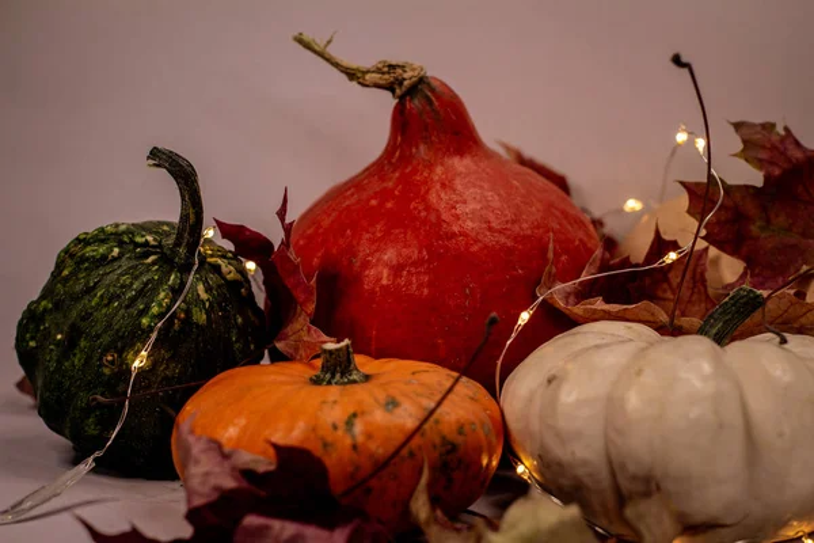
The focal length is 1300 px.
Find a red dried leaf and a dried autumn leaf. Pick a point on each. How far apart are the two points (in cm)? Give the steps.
Red dried leaf: pixel (281, 287), depth: about 63.9 cm
Dried autumn leaf: pixel (638, 289), depth: about 66.2 cm
Difference across the image: about 17.9 cm
Depth difference = 66.2 - 63.9 = 2.3 cm
Straight-line distance = sqrt(difference across the image^2 + depth difference^2) = sqrt(17.9^2 + 2.3^2) = 18.0 cm
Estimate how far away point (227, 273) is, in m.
0.629
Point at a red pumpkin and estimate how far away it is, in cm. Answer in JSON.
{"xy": [438, 242], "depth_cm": 62.2}
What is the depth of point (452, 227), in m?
0.625
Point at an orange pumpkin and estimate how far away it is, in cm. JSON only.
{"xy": [360, 425], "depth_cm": 50.9}
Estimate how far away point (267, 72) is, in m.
0.812
